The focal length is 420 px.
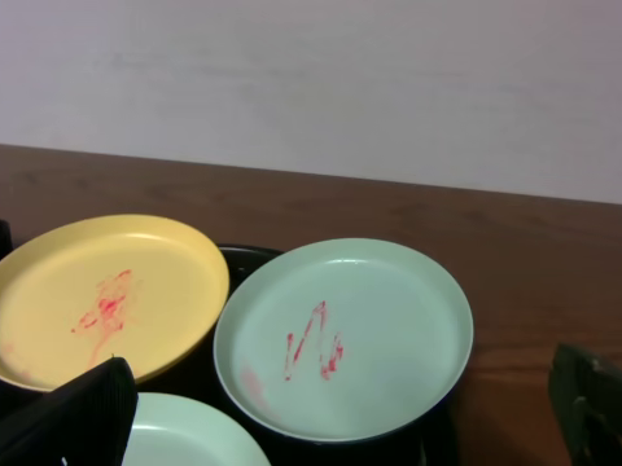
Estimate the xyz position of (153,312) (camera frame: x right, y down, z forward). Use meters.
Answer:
(-0.124, 0.063, 0.339)

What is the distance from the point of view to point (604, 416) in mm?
74

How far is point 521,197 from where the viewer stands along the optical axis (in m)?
0.575

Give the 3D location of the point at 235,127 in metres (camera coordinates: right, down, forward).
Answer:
(-0.110, -0.155, 0.621)

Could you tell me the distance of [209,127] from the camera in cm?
62.9

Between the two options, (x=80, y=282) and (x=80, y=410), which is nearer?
(x=80, y=410)

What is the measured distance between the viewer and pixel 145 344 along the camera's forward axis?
0.314 meters

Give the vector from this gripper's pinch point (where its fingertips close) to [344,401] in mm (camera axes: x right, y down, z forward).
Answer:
(18, 74, 175)

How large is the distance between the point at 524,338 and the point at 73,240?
15.77 inches

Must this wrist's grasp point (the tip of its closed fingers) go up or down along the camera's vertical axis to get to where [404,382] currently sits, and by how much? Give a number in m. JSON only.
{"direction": "down", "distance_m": 0.064}

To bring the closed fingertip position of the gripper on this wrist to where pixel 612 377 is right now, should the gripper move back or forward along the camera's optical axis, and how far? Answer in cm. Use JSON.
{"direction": "back", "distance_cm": 2.2}

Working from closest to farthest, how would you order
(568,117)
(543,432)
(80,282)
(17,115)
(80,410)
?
(80,410)
(543,432)
(80,282)
(568,117)
(17,115)

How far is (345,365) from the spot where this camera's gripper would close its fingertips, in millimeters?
207

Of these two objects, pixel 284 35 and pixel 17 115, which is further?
pixel 17 115

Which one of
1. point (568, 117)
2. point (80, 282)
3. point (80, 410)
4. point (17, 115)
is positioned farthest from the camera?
point (17, 115)

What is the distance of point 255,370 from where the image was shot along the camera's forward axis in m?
0.297

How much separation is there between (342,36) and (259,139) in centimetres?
18.5

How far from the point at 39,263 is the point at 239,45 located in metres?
0.366

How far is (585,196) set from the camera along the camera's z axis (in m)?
0.567

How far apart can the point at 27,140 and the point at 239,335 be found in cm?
61.1

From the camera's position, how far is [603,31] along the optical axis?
46.9 centimetres

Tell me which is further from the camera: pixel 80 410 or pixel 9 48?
pixel 9 48

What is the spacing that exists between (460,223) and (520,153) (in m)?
0.147

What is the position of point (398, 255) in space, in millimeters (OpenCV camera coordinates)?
(75, 19, 358)

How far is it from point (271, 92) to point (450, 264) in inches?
13.36

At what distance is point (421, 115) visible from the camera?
1.835 ft

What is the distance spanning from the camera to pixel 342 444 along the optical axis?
0.232 meters
